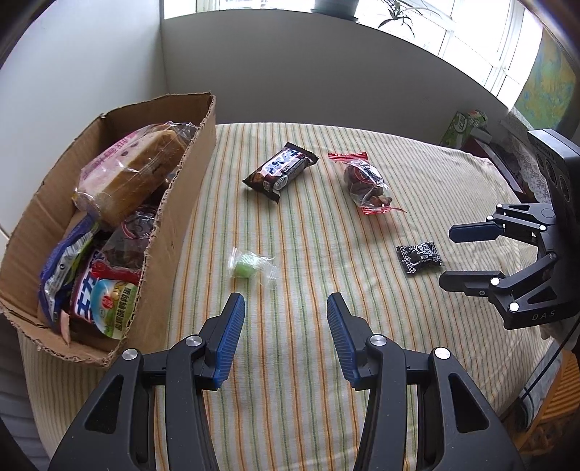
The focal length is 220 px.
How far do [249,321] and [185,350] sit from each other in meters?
0.07

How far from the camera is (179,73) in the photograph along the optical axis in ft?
1.51

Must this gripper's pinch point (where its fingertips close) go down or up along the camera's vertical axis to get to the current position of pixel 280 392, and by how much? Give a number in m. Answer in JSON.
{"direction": "down", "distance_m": 0.058}

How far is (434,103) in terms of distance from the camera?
60.3cm

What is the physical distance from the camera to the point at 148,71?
35.4 centimetres

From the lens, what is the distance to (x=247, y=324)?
0.443ft

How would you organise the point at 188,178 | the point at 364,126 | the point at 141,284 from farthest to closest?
1. the point at 364,126
2. the point at 188,178
3. the point at 141,284

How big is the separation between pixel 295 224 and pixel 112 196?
143mm

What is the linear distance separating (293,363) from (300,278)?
0.06m

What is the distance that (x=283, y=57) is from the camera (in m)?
0.48

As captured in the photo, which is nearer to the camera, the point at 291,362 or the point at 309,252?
the point at 291,362

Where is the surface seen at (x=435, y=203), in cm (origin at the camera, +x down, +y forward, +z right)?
(-4.6, 22.7, 18.3)

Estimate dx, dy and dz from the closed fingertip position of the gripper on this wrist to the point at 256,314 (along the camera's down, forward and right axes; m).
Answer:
(0.014, 0.009, -0.019)

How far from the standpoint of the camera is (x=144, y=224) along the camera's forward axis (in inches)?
4.97

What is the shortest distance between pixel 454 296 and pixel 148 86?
0.70m

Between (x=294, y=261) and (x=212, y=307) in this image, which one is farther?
(x=294, y=261)

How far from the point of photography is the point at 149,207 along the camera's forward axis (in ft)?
0.45

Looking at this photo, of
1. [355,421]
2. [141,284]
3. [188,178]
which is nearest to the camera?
[141,284]

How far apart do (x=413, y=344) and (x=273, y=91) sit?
70.6cm

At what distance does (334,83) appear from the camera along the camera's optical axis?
56.5cm

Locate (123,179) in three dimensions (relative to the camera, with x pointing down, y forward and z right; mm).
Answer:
(-40, 114, -106)

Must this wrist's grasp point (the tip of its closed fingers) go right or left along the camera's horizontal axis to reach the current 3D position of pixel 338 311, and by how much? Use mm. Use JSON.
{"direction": "right", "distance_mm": 26}

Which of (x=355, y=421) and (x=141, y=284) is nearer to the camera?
(x=141, y=284)

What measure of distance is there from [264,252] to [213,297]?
0.166 ft

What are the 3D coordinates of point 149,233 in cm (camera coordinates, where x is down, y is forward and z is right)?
(-0.5, 12.4, -8.8)

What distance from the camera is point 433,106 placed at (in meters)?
0.62

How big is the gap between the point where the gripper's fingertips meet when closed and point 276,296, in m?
0.02
